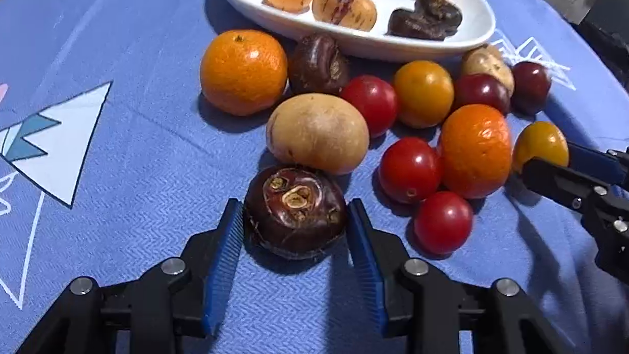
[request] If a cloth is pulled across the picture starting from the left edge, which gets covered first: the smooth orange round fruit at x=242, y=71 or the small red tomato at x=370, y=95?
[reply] the smooth orange round fruit
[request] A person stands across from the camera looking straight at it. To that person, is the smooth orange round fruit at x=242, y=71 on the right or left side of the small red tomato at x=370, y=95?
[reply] right
